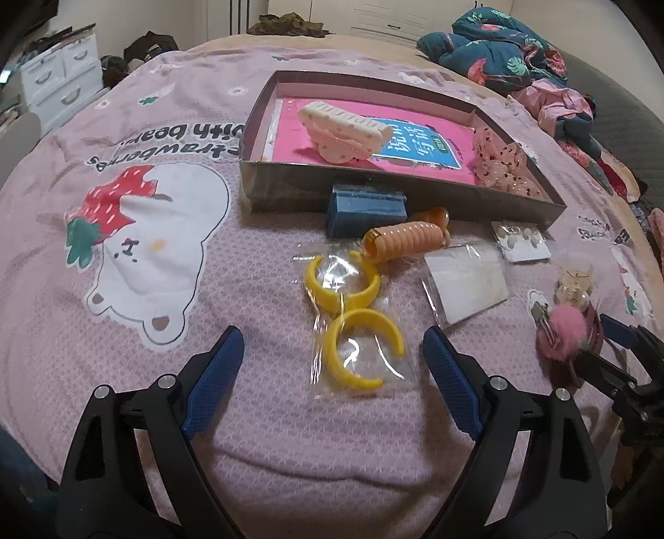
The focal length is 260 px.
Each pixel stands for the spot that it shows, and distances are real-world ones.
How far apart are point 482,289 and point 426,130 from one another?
0.22 m

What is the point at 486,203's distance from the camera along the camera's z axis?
0.541 feet

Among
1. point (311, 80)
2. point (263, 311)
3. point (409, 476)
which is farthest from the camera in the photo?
point (311, 80)

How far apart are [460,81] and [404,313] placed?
38.72 inches

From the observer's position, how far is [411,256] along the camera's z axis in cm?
14.7

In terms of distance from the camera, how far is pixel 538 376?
110mm

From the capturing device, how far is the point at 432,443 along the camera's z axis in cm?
8.8

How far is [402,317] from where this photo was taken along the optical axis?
0.12 metres

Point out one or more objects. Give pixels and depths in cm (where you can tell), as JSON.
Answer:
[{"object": "shallow brown box", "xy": [290, 193], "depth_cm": 15.0}, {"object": "orange coil tie", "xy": [404, 241]}, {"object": "blue block", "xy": [365, 207], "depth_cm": 13.5}]

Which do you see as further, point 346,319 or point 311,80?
point 311,80

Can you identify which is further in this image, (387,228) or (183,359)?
(387,228)

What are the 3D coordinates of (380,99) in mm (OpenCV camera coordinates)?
(67, -225, 293)

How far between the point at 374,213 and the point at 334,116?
9.8cm

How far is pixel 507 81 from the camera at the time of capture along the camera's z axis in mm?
662

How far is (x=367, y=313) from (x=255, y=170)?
0.324 ft

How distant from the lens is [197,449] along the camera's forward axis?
0.248 feet

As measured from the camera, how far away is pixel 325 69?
0.36m

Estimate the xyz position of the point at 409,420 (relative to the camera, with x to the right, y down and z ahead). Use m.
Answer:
(0.035, 0.070, 0.095)
